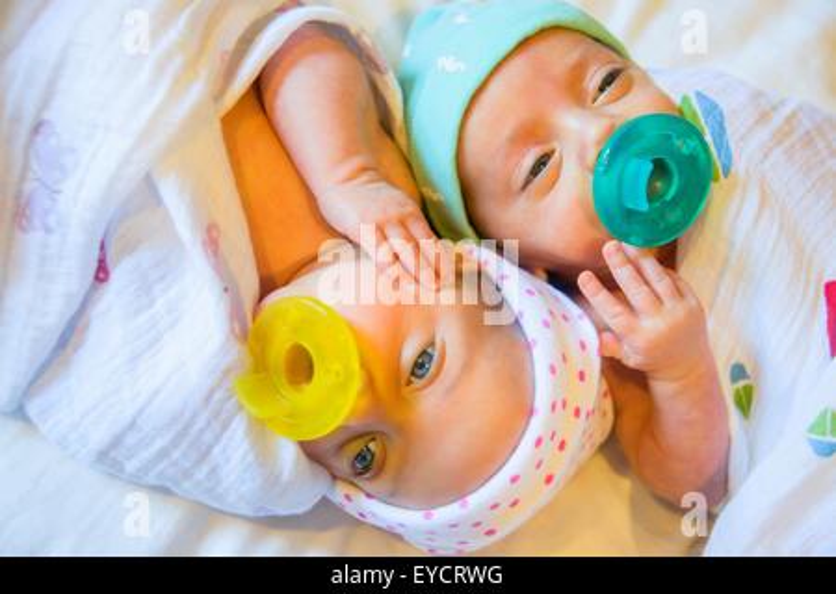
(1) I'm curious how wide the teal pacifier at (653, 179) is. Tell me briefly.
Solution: Around 4 cm, I'd say.
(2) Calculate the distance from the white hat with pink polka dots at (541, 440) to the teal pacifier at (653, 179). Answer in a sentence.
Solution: It comes to 10 cm.
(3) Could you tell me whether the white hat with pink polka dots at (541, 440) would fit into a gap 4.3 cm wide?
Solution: no
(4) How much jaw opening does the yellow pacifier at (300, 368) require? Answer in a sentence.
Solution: I'd say 4 cm.
